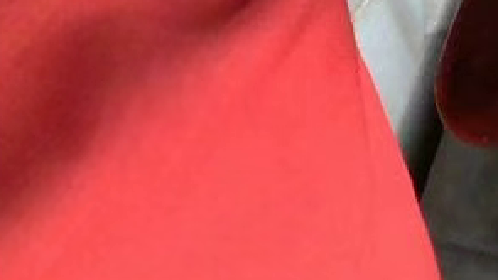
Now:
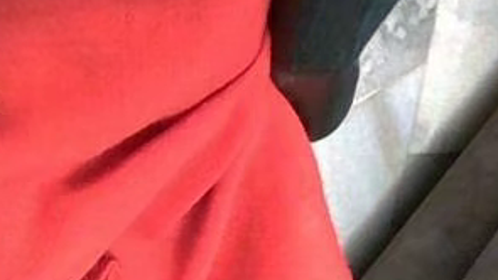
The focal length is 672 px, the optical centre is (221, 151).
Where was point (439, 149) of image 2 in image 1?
[447, 22]
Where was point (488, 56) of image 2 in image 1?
out of view
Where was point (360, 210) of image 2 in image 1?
[398, 107]
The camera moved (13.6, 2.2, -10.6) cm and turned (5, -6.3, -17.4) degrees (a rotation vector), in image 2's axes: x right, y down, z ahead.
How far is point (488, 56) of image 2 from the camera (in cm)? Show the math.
In image 1: out of view, so can't triangulate
Estimated depth ≈ 110.9 cm
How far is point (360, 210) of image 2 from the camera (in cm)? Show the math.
In image 1: (398, 107)
Lens distortion: small
With the camera's turn undone = (398, 107) rotated by (-5, 6.3, 17.4) degrees = (475, 233)
Shift in x = 475 - 360 = 115 px
Pixels from centre = 475 - 221 = 254 px
Depth = (focal length × move right - pixels from centre × move ahead) / shift = (672 × 13.6 - 254 × (-10.6)) / 115 = (9139.2 - (-2692.4)) / 115 = 11831.6 / 115 = 102.9 cm
